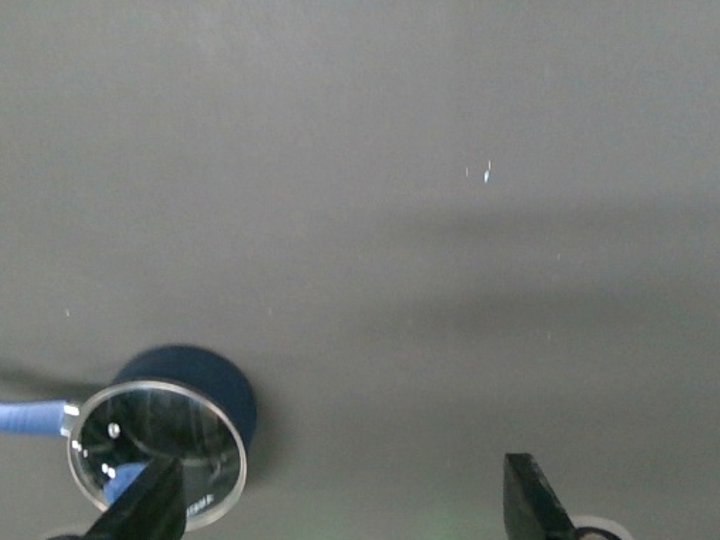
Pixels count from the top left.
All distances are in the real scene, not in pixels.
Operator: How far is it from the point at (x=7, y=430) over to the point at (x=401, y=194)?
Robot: 43.4 cm
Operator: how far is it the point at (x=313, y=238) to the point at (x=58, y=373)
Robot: 31.7 cm
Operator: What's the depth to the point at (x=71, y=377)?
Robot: 59.7 cm
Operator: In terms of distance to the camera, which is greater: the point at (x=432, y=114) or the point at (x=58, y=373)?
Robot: The point at (x=58, y=373)
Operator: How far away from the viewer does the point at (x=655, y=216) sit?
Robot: 52.5 cm
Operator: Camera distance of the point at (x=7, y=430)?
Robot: 52.3 cm
